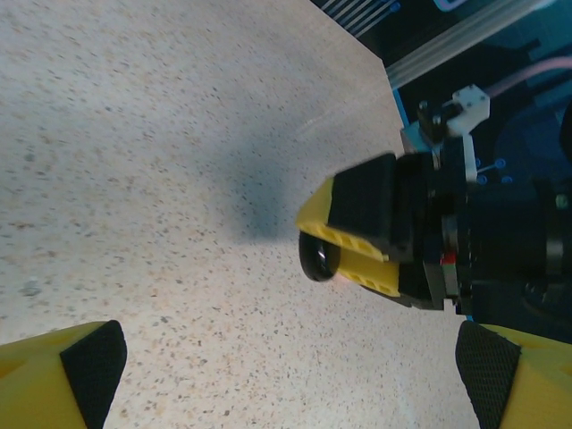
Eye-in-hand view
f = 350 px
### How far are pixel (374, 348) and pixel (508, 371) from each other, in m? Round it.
0.32 m.

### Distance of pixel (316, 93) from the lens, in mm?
467 mm.

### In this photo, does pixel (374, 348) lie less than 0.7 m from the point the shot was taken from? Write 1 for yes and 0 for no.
1

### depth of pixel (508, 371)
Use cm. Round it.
7 cm.

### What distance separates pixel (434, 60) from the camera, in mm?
732 mm.

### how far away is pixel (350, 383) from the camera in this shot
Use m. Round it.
0.33 m.

